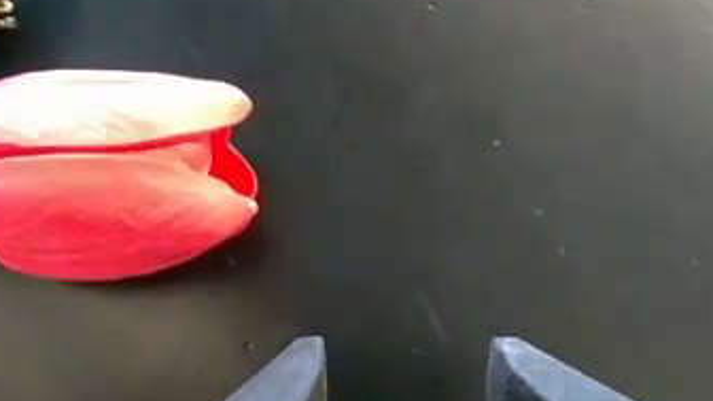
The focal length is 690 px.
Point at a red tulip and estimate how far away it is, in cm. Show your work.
Location: (100, 177)
Edges: (103, 71), (103, 279)
Size in pixels = 279 - 71 = 208 px
Real size ~ 3.2 cm
Depth = focal length * real size / size in pixels = 690 * 3.2 / 208 = 10.6 cm
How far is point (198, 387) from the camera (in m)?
0.125
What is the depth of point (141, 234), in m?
0.102
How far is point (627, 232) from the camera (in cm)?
13.6
